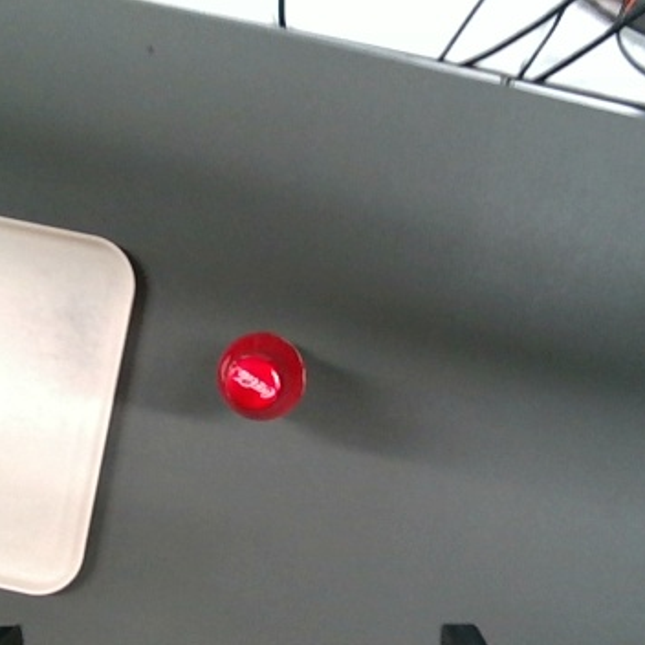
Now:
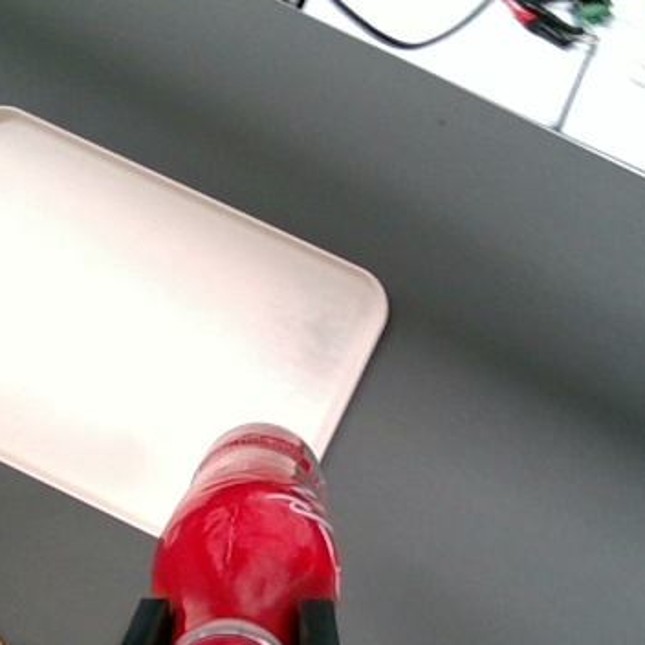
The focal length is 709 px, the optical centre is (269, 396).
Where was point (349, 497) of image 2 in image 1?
[148, 487]
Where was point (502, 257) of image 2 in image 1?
[252, 185]
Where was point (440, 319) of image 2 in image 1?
[200, 271]
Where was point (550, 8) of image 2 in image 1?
out of view
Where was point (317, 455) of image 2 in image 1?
[102, 450]
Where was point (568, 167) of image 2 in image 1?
[302, 65]
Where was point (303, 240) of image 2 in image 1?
[28, 220]
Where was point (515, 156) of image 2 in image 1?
[240, 67]
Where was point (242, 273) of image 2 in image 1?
out of view
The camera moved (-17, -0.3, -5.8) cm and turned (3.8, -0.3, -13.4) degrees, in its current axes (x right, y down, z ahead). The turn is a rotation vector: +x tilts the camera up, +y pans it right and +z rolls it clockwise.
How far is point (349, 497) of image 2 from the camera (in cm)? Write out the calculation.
Match in image 1: (148, 487)
Lens distortion: small
Without the rotation = (148, 487) rotated by (-3.8, 0.3, 13.4) degrees = (127, 504)
Parallax in x = 127 - 349 = -222 px
Pixels from centre = 127 - 269 = -142 px
Depth = (focal length * move right - pixels from centre * move ahead) / parallax = (709 * (-17) - (-142) * (-5.8)) / (-222) = (-12053 - 823.6) / (-222) = -12876.6 / (-222) = 58.0 cm
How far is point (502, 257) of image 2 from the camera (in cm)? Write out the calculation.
Match in image 1: (252, 185)
Lens distortion: small
Without the rotation = (252, 185) rotated by (-3.8, 0.3, 13.4) degrees = (299, 237)
Parallax in x = 299 - 502 = -203 px
Pixels from centre = 299 - 269 = 30 px
Depth = (focal length * move right - pixels from centre * move ahead) / parallax = (709 * (-17) - 30 * (-5.8)) / (-203) = (-12053 - (-174)) / (-203) = -11879 / (-203) = 58.5 cm
